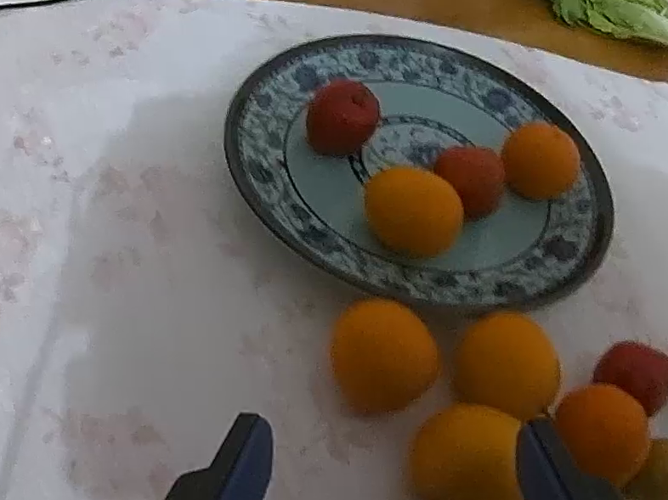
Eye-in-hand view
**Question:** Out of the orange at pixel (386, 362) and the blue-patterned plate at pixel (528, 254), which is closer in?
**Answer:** orange

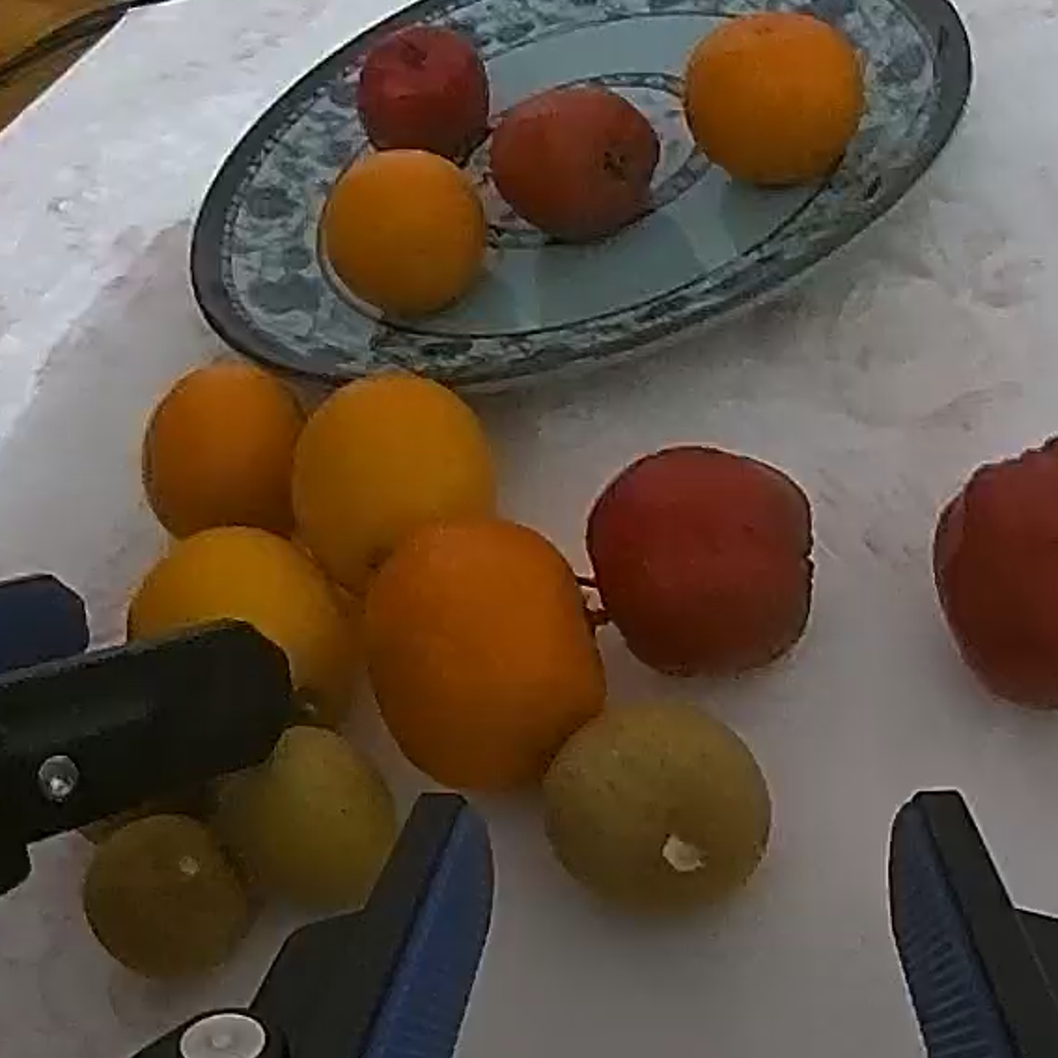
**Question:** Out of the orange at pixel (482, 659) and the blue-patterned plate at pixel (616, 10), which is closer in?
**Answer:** orange

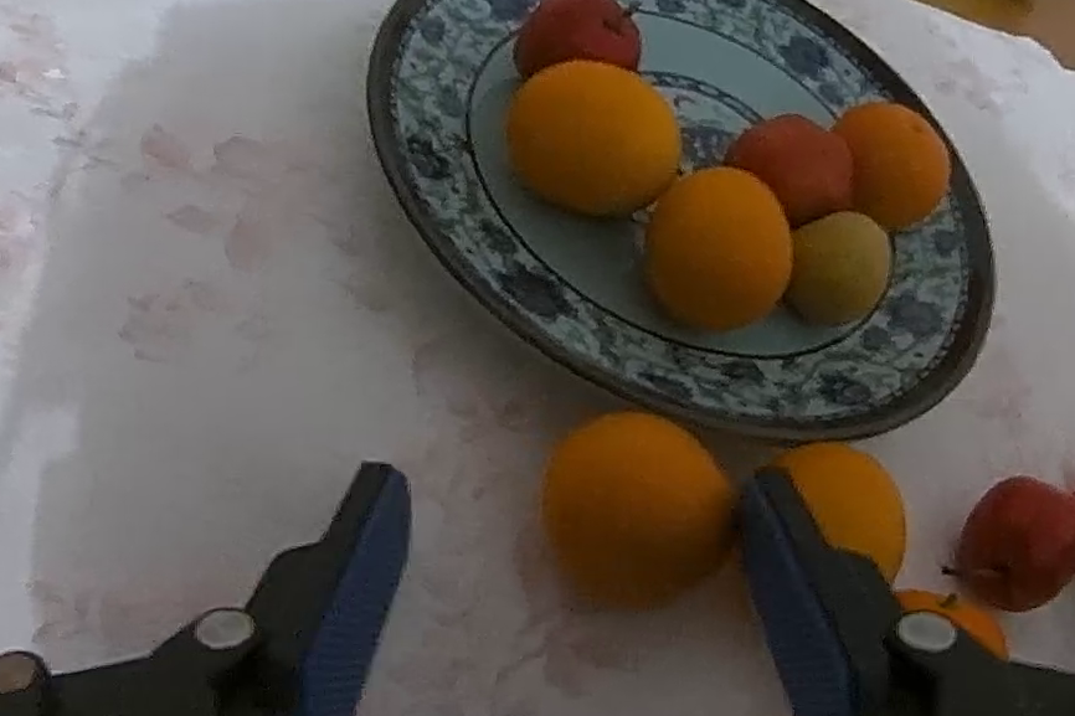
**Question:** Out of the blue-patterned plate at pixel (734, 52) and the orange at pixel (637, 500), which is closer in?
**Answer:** orange

